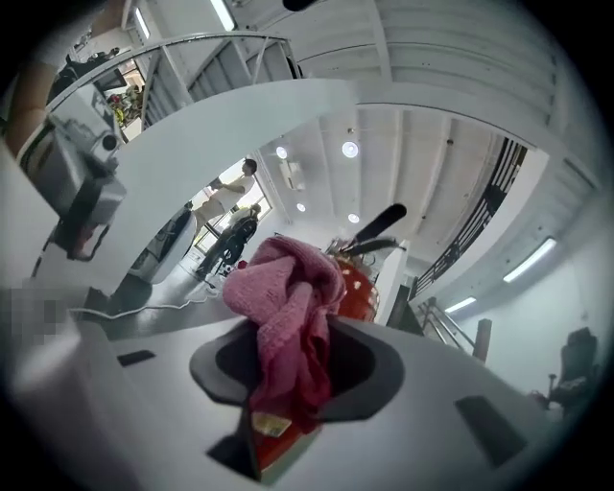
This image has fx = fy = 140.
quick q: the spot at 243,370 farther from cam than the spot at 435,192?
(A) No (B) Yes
(A) No
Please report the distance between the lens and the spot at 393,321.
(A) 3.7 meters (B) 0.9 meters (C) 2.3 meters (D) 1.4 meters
(D) 1.4 meters
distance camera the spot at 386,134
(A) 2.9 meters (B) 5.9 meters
(A) 2.9 meters
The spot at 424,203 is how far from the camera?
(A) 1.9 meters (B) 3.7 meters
(B) 3.7 meters
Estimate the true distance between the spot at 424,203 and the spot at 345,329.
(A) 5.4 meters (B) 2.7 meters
(A) 5.4 meters
